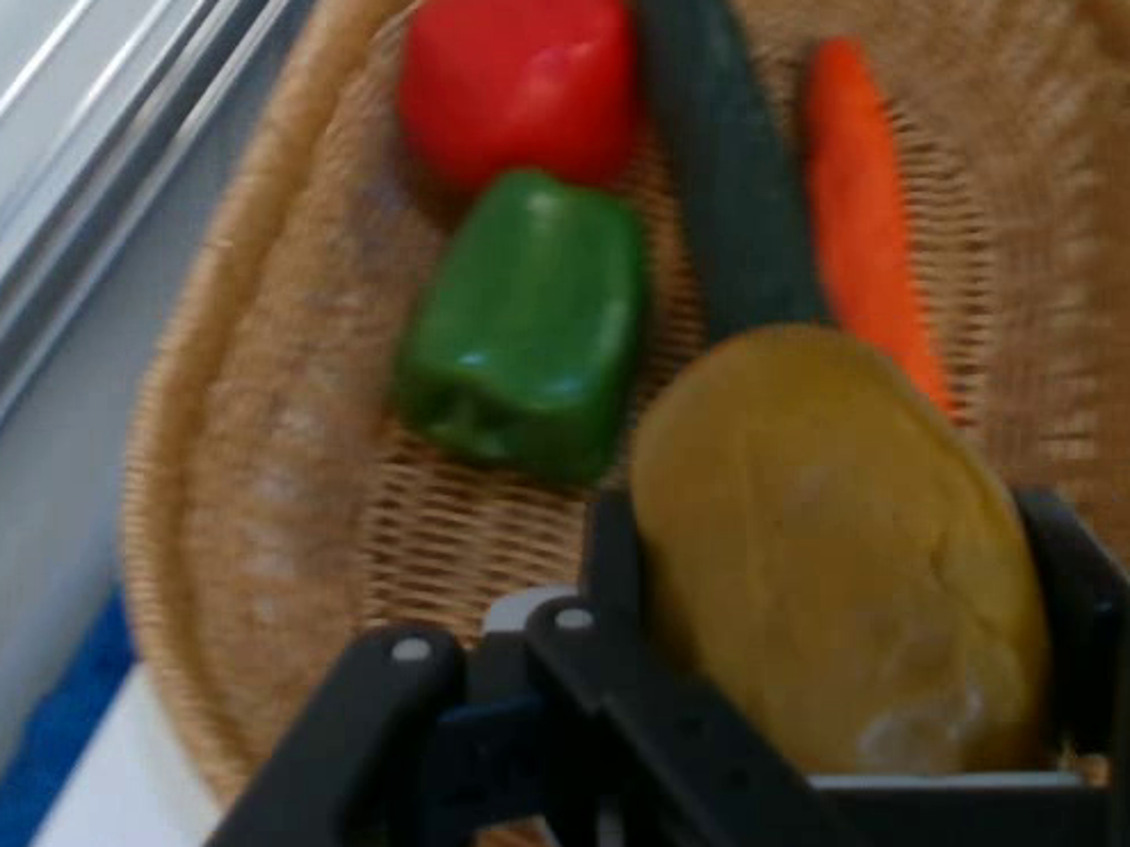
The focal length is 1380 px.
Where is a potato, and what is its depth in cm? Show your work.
Location: (841, 565)
Opposite edges: (650, 583), (1020, 529)
Span in pixels = √((1020 - 650)² + (583 - 529)²) = 374 px
True span ≈ 4.3 cm
Distance from the camera = focal length · true span / span in pixels = 1380 · 4.3 / 374 = 15.9 cm
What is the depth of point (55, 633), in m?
0.66
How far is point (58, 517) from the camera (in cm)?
63.7
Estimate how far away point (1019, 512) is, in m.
0.17
